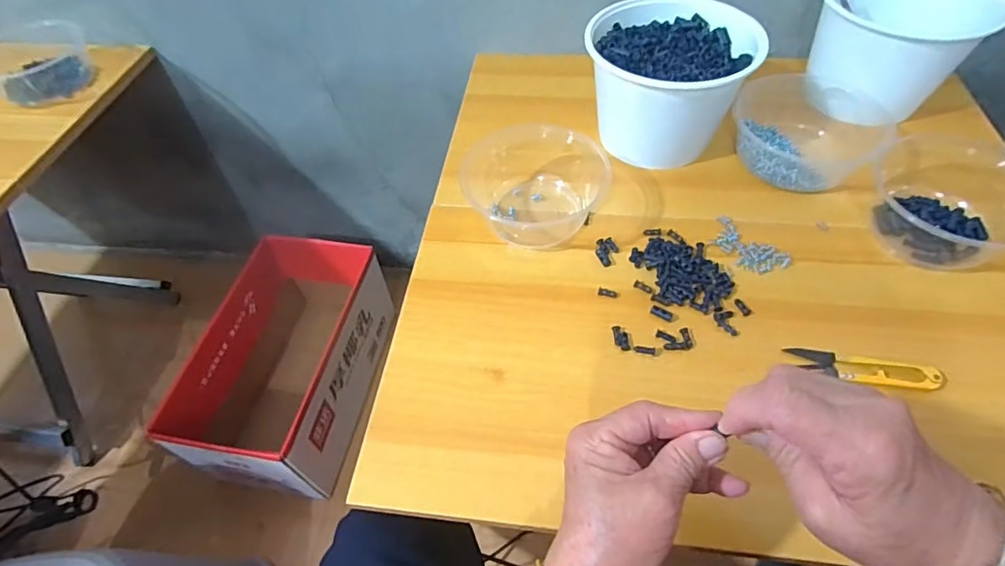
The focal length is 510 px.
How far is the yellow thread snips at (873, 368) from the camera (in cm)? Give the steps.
Opposite edges: (784, 353), (946, 379)
Actual span ≈ 12.5 cm
Apparent span = √((946 - 784)² + (379 - 353)²) = 164 px
Depth = focal length · actual span / apparent span = 510 · 12.5 / 164 = 38.9 cm
